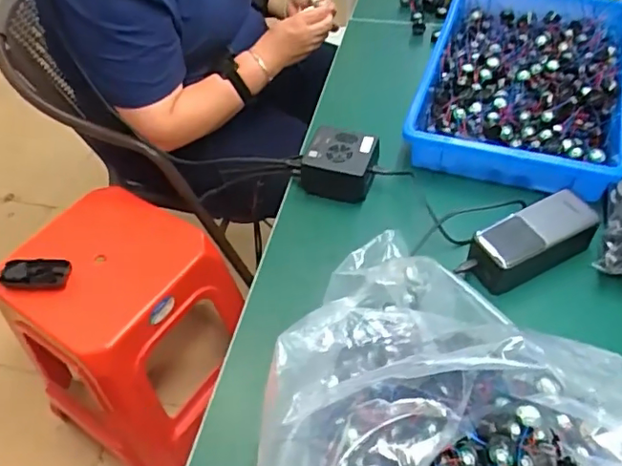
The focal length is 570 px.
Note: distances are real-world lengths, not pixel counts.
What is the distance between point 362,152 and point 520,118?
20.7 cm

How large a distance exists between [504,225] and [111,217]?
2.374 ft

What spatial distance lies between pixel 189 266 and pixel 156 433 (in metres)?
0.358

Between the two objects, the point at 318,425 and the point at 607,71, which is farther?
the point at 607,71

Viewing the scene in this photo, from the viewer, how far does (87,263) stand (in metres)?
0.987

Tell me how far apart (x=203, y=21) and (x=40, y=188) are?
106.1 cm

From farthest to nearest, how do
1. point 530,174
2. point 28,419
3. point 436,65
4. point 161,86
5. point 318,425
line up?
point 28,419
point 161,86
point 436,65
point 530,174
point 318,425

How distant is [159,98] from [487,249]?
23.82 inches

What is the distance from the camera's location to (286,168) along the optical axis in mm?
710

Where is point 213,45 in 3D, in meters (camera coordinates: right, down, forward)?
(-0.176, -0.339, 1.032)

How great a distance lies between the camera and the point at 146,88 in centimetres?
91.4

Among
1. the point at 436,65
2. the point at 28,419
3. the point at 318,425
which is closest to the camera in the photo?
the point at 318,425

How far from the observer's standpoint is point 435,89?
0.754m

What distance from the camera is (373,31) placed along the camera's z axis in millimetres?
921

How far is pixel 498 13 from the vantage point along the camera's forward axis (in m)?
0.872

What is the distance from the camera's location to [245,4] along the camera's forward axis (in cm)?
108.0

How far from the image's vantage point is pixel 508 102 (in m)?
0.721

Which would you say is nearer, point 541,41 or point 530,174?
point 530,174

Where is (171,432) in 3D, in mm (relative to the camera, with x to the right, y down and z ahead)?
(-267, 382, 1094)

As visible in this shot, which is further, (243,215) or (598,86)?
(243,215)

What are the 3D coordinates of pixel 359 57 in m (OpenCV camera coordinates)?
(0.077, -0.276, 0.899)

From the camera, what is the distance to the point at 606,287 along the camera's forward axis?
58.3 cm

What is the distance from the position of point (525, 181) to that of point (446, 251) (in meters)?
0.132
